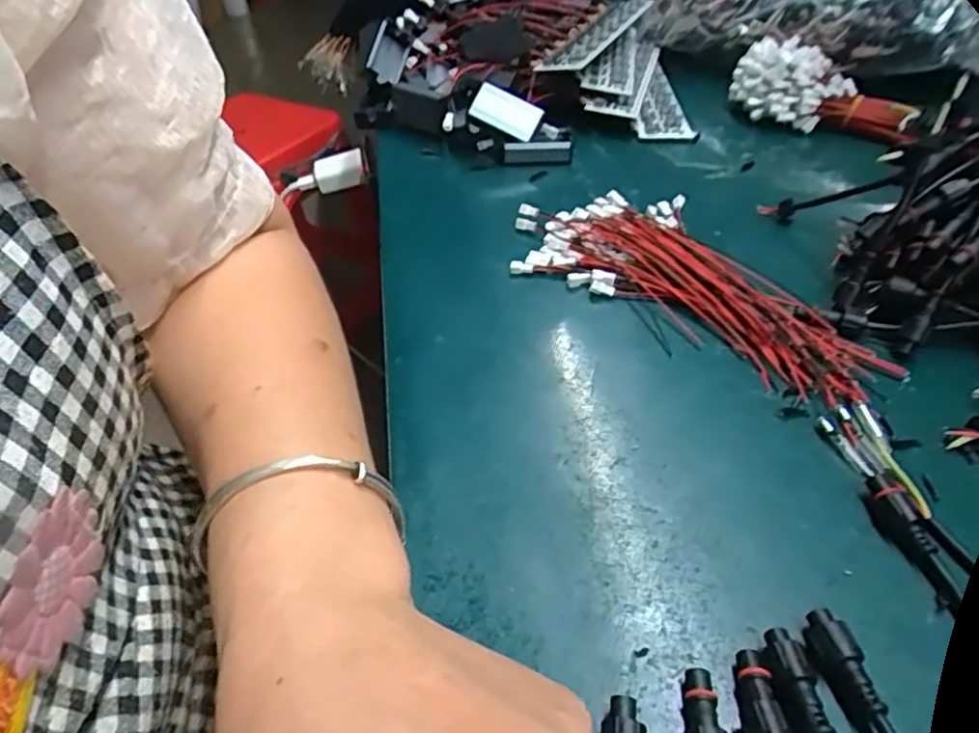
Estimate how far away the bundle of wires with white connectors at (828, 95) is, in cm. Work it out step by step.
Edge pixels: (734, 68), (919, 113)
Physical span: about 13.7 cm
Span in pixels = sqrt((919 - 734)^2 + (113 - 68)^2) = 190 px
Focal length: about 650 px
Distance = focal length * physical span / span in pixels = 650 * 13.7 / 190 = 46.9 cm
